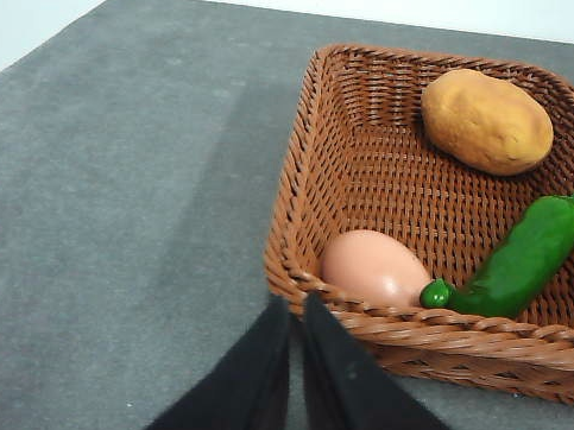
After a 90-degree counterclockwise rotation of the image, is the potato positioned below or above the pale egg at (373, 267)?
above
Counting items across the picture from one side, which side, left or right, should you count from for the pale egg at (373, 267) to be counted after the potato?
right
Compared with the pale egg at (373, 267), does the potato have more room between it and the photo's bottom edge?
yes
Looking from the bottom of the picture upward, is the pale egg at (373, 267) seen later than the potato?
no
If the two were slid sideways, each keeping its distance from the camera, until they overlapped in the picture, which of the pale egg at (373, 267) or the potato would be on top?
the pale egg
